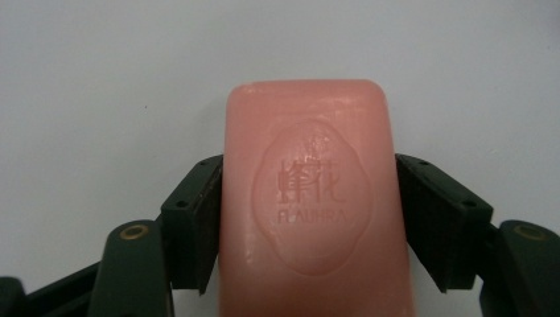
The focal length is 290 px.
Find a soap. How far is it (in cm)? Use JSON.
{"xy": [313, 256], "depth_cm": 7.5}
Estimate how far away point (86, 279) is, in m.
0.063
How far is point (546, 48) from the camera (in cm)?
12.6
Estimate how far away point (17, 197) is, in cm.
11.3
